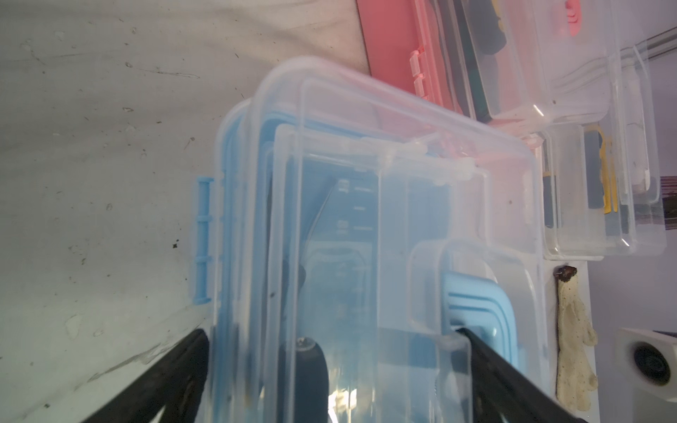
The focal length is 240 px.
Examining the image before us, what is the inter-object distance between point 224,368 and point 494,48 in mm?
223

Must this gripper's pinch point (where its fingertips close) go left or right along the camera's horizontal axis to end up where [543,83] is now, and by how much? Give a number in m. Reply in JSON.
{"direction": "right", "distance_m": 0.135}

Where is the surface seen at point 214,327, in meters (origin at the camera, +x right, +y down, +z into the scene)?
(-0.044, 0.042, 0.088)

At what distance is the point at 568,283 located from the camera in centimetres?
42.2

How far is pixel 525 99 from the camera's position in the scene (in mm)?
149

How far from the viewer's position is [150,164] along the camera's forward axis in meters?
0.149

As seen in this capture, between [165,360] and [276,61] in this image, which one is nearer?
[165,360]

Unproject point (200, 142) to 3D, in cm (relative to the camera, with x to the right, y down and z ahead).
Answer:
(-9.2, -4.3, 16.3)

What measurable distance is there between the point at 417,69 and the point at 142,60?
19.0cm

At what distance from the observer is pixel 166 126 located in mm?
155

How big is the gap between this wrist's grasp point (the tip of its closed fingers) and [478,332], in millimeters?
58

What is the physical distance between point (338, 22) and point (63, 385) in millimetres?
310

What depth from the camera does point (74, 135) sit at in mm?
133

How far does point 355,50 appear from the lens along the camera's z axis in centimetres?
23.4

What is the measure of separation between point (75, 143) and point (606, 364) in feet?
2.799

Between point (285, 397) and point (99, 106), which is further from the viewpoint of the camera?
point (99, 106)

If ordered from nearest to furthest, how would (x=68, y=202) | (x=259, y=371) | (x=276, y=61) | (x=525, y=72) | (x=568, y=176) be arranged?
(x=259, y=371) < (x=68, y=202) < (x=525, y=72) < (x=276, y=61) < (x=568, y=176)

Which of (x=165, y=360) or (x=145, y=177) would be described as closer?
(x=165, y=360)

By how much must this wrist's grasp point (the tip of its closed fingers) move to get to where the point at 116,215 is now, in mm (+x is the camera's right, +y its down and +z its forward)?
(-128, -46, 45)

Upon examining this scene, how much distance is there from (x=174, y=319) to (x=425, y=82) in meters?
0.237

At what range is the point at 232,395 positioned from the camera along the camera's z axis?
7.8cm

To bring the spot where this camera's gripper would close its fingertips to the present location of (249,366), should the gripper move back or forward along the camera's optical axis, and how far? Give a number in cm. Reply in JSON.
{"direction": "back", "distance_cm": 1.9}

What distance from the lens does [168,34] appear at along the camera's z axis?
15.9 cm

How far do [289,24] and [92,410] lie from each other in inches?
10.87

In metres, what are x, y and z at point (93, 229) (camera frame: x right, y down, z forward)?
(-0.137, 0.011, 0.135)

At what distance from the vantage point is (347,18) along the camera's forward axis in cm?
23.2

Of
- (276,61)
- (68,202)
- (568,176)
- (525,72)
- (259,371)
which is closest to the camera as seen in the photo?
(259,371)
